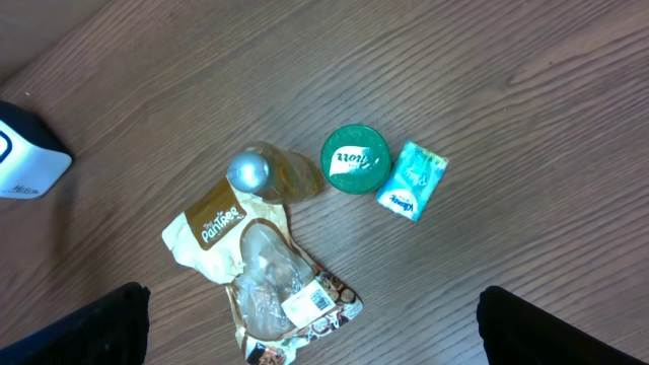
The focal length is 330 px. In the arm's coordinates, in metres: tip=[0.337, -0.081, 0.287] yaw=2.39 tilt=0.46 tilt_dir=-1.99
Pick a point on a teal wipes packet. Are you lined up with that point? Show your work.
Teal wipes packet: pixel (416, 175)
Spot straight below the gripper: (362, 212)
Gap right in the picture ≈ 0.057 m
Gap up in the picture ≈ 0.043 m
Picture right, in the arm's axes = (cos(yaw), sin(yaw)) = (cos(2.39), sin(2.39)) = (-0.731, 0.683)
Picture up, in the arm's axes = (-sin(yaw), cos(yaw)) = (-0.683, -0.731)
Move = gap right × picture right + gap up × picture up = 0.057 × (-0.731, 0.683) + 0.043 × (-0.683, -0.731) = (-0.071, 0.007) m
Goal = tip + move = (0.337, -0.081) + (-0.071, 0.007) = (0.266, -0.074) m
Length of the move = √((-0.071)² + 0.007²) = 0.071 m
Lined up (within 0.02 m)? 0.071 ≥ 0.02, so no
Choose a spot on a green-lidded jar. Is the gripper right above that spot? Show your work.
Green-lidded jar: pixel (355, 158)
Spot straight below the gripper: (362, 212)
Gap right in the picture ≈ -0.004 m
Gap up in the picture ≈ 0.057 m
Picture right, in the arm's axes = (cos(yaw), sin(yaw)) = (cos(2.39), sin(2.39)) = (-0.731, 0.683)
Picture up, in the arm's axes = (-sin(yaw), cos(yaw)) = (-0.683, -0.731)
Move = gap right × picture right + gap up × picture up = -0.004 × (-0.731, 0.683) + 0.057 × (-0.683, -0.731) = (-0.036, -0.044) m
Goal = tip + move = (0.337, -0.081) + (-0.036, -0.044) = (0.301, -0.125) m
Length of the move = √((-0.036)² + (-0.044)²) = 0.057 m
Lined up (within 0.02 m)? 0.057 ≥ 0.02, so no
